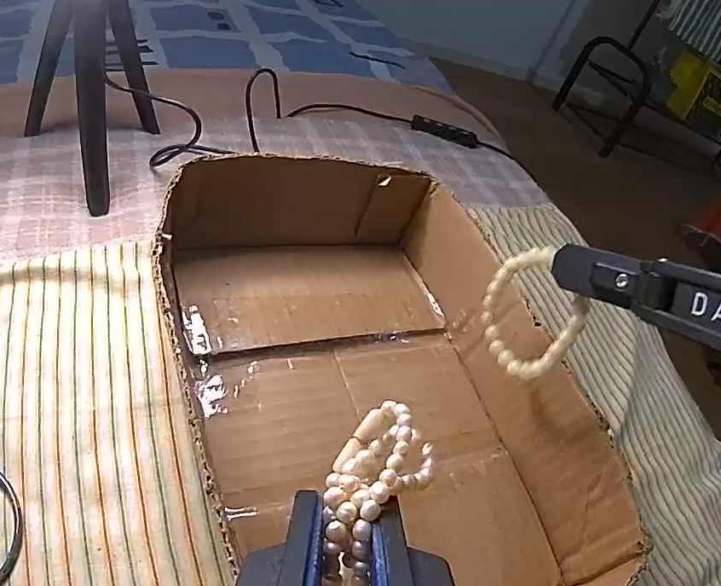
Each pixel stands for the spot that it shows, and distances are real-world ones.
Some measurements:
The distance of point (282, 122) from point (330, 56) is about 25.6 cm.
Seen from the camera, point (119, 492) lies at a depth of 19.8 cm.
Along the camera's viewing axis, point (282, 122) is 45.1 cm out.
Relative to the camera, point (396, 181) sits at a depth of 32.3 cm.
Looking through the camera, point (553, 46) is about 193.5 cm away.
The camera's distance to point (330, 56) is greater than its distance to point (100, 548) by 47.1 cm.
